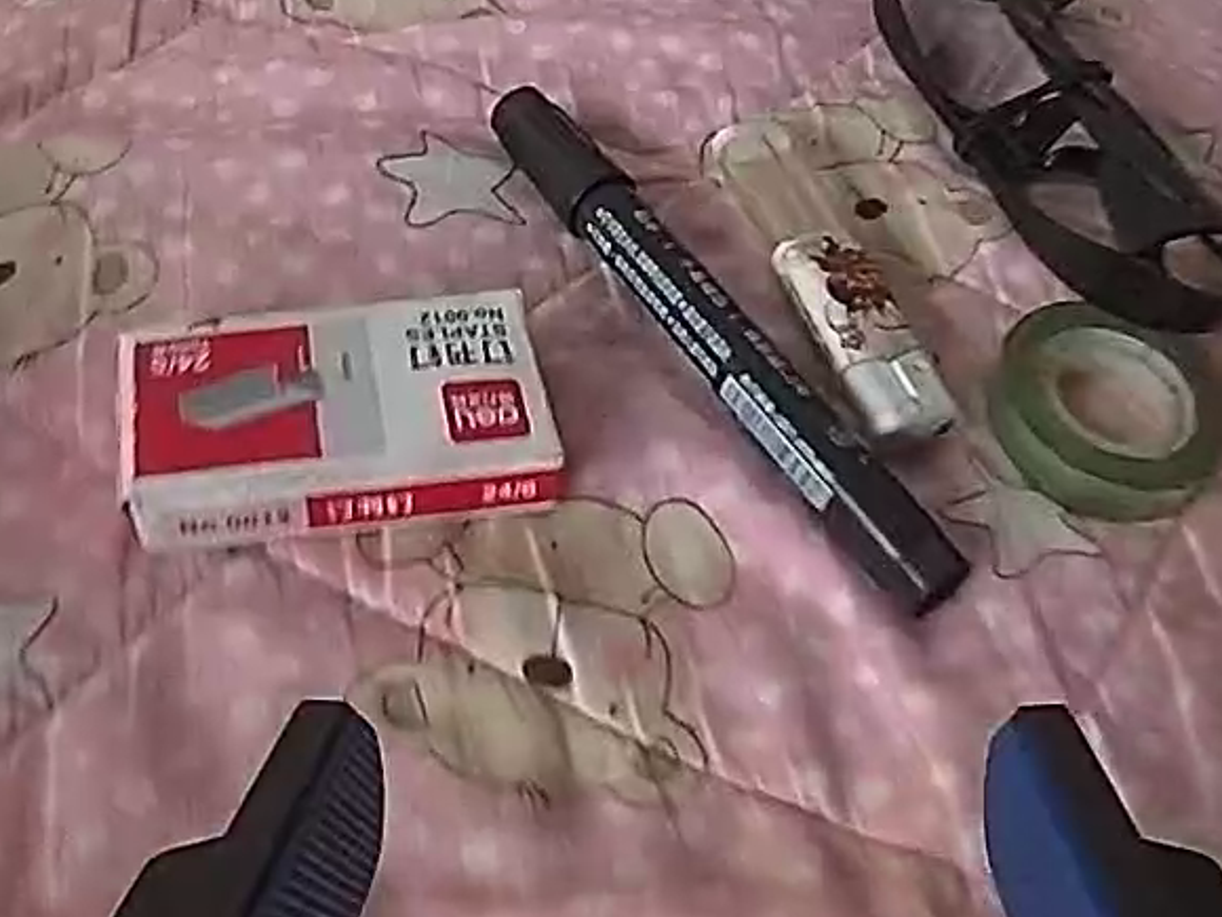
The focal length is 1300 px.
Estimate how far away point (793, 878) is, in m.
0.179
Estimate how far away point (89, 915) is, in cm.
15.5
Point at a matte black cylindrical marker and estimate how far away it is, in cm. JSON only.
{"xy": [730, 348], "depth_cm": 23.1}
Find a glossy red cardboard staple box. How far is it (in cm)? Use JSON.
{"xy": [346, 422], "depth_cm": 20.1}
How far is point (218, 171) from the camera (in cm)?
24.8
